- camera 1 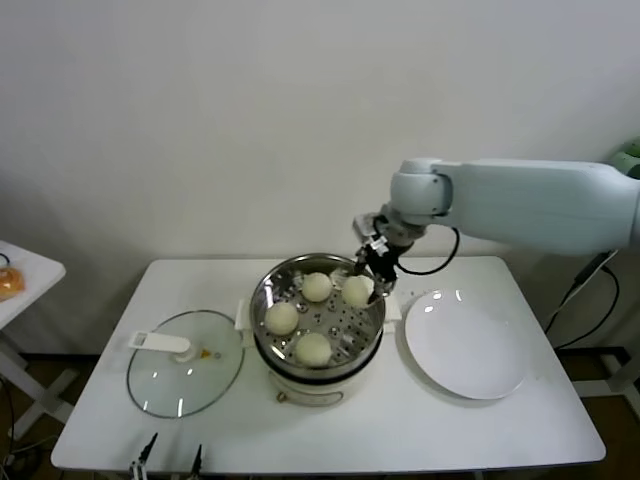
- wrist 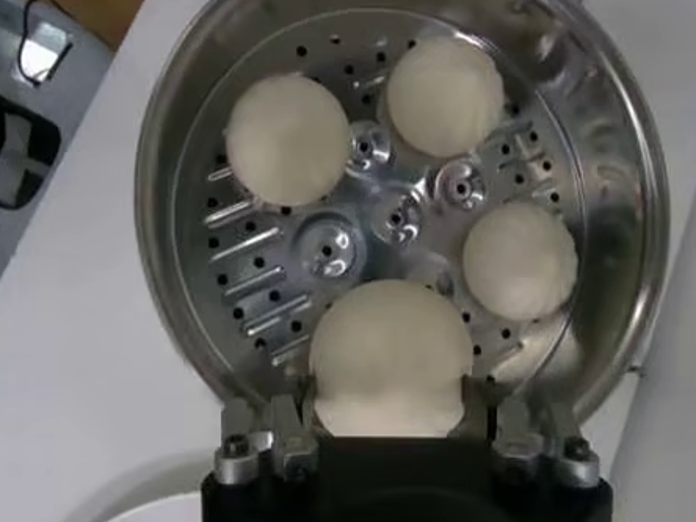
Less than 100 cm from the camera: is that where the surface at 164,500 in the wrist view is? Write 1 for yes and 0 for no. 1
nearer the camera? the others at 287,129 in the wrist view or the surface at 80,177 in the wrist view The others at 287,129 in the wrist view
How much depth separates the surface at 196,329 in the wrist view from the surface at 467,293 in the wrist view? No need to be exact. 5 cm
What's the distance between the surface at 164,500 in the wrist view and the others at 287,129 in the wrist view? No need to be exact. 31 cm
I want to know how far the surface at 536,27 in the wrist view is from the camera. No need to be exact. 32 cm
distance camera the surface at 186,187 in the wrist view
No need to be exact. 31 cm
